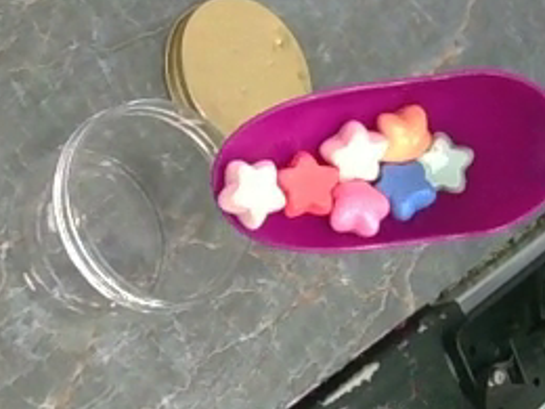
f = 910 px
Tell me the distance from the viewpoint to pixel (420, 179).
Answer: 34.5 centimetres
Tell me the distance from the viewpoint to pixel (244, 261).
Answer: 44.7 centimetres
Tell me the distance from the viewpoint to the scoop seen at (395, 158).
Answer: 34.2 centimetres
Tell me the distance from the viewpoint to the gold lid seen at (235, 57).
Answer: 46.2 centimetres
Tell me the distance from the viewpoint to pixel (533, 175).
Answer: 34.2 centimetres
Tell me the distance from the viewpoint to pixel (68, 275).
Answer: 38.2 centimetres
